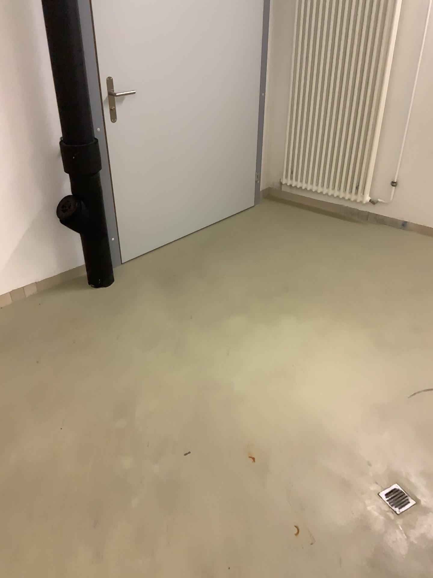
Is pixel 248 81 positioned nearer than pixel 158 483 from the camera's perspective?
No

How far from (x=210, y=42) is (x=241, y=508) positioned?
8.54 feet

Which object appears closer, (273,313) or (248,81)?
(273,313)

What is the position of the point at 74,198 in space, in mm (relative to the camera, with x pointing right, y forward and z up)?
(-738, 2514, 439)

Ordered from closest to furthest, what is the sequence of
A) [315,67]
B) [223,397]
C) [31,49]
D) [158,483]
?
[158,483] → [223,397] → [31,49] → [315,67]

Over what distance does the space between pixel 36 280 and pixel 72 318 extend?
1.23 ft

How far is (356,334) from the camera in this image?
8.00ft

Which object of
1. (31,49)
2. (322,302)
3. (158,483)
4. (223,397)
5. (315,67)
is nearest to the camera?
(158,483)

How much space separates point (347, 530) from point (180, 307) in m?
1.42

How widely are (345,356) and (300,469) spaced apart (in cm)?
70

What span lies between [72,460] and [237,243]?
192 cm

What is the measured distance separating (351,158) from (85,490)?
2783mm

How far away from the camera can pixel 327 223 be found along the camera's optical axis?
142 inches

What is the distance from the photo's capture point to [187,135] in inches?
122

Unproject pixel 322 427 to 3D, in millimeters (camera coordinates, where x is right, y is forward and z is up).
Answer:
(428, 1923, -575)

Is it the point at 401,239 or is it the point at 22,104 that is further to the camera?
the point at 401,239

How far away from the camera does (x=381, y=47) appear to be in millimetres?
3016

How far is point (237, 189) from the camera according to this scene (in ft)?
12.1

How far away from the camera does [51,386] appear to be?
83.3 inches

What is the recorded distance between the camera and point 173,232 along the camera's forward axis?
3.32 m

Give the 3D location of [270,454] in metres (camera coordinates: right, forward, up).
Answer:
(0.21, 1.81, -0.64)

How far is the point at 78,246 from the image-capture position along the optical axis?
2795 millimetres

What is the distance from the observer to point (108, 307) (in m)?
2.64
